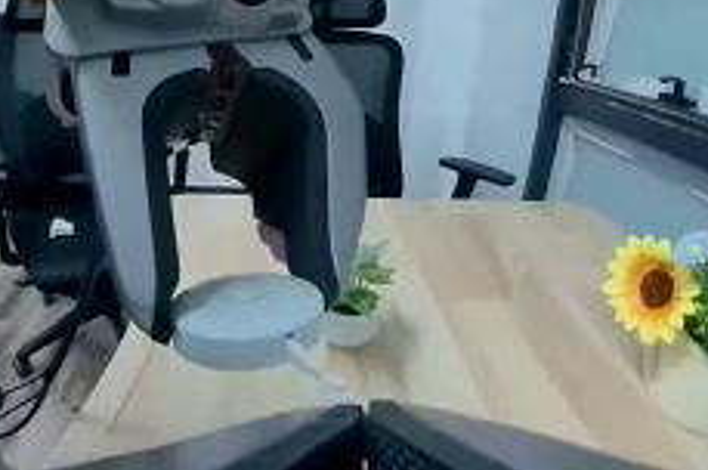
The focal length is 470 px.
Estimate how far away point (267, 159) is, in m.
0.203
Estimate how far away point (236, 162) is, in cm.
21.6
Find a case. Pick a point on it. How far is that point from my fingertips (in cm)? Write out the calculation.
Where the fingertips would meet: at (336, 397), depth ≈ 10.7 cm
Case: at (242, 313), depth ≈ 14.0 cm
Ahead = object depth - fingertip depth = 14.0 - 10.7 = 3.3 cm
Right of the fingertips ≈ -3.1 cm
Down from the fingertips ≈ -1.1 cm
Straight-line distance = √(ahead² + right² + down²) = √(3.3² + (-3.1)² + (-1.1)²) = 4.7 cm
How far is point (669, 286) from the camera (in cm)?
36.1
